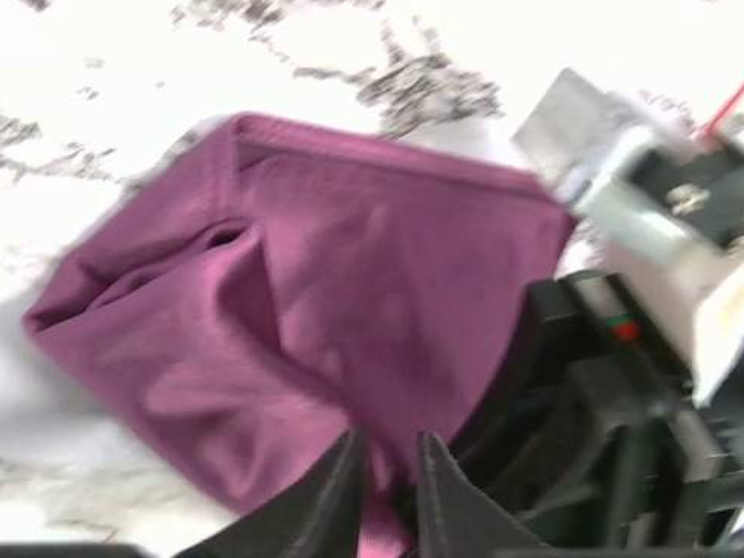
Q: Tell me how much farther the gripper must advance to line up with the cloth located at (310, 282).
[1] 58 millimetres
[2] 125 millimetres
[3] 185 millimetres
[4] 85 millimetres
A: [1] 58 millimetres
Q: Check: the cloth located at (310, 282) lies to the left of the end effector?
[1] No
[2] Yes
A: [2] Yes
